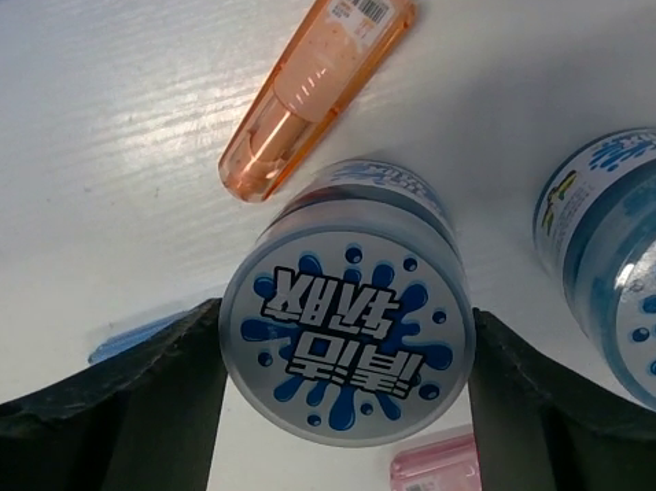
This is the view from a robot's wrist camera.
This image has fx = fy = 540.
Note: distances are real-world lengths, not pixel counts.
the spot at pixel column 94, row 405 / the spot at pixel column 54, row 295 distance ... 15.9 cm
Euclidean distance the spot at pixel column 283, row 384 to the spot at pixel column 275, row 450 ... 11.6 cm
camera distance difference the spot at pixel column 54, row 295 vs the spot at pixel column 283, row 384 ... 9.0 cm
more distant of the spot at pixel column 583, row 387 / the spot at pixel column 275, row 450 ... the spot at pixel column 275, row 450
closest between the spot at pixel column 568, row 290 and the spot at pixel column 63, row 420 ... the spot at pixel column 63, row 420
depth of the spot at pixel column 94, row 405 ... 8.0 cm
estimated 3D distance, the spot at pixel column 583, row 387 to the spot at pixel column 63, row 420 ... 7.8 cm
